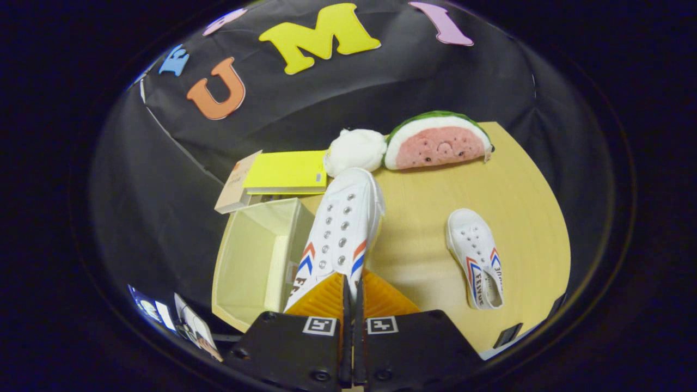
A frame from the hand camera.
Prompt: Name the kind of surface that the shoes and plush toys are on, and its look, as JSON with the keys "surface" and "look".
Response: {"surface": "table", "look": "light wood"}

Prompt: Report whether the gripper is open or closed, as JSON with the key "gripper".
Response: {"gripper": "closed"}

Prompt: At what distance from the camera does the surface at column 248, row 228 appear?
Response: It's 37 cm away.

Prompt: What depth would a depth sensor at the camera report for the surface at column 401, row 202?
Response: Close to 41 cm.

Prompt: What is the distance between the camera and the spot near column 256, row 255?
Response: The depth is 38 cm.

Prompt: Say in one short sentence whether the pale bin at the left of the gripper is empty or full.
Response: The pale bin looks empty.

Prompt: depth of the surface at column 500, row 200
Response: The depth is 31 cm.

